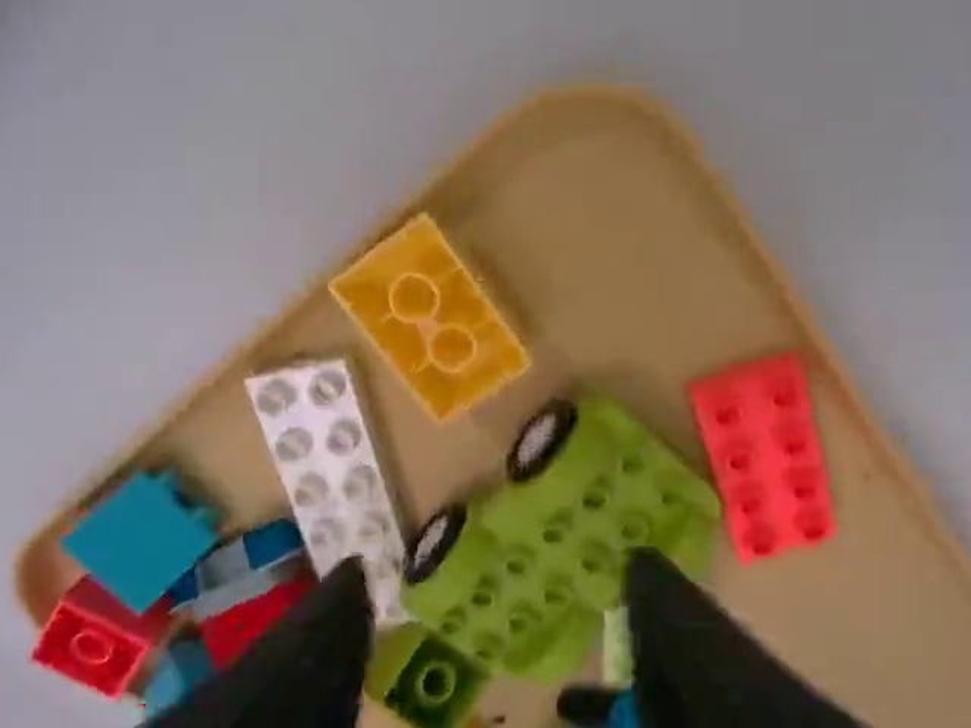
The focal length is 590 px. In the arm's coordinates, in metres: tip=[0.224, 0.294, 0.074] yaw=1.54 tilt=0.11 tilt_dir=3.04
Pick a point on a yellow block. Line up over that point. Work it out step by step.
Yellow block: at (431, 319)
Where the gripper would land: (498, 401)
Offset right in the picture ≈ -0.018 m
Offset up in the picture ≈ 0.023 m
Picture right, in the arm's axes = (cos(yaw), sin(yaw)) = (cos(1.54), sin(1.54)) = (0.031, 1.000)
Picture up, in the arm's axes = (-sin(yaw), cos(yaw)) = (-1.000, 0.031)
Move = offset right · picture right + offset up · picture up = -0.018 · (0.031, 1.000) + 0.023 · (-1.000, 0.031) = (-0.024, -0.017) m
New position = tip + move = (0.224, 0.294) + (-0.024, -0.017) = (0.200, 0.277) m
Distance to move = √((-0.024)² + (-0.017)²) = 0.029 m
Lined up already (within 0.02 m)? 0.029 ≥ 0.02, so no
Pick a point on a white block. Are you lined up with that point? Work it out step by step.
White block: at (328, 472)
Where the gripper would land: (498, 401)
Offset right in the picture ≈ -0.055 m
Offset up in the picture ≈ -0.032 m
Picture right, in the arm's axes = (cos(yaw), sin(yaw)) = (cos(1.54), sin(1.54)) = (0.031, 1.000)
Picture up, in the arm's axes = (-sin(yaw), cos(yaw)) = (-1.000, 0.031)
Move = offset right · picture right + offset up · picture up = -0.055 · (0.031, 1.000) + (-0.032) · (-1.000, 0.031) = (0.030, -0.056) m
New position = tip + move = (0.224, 0.294) + (0.030, -0.056) = (0.254, 0.238) m
Distance to move = √(0.030² + (-0.056)²) = 0.064 m
Lined up (within 0.02 m)? 0.064 ≥ 0.02, so no
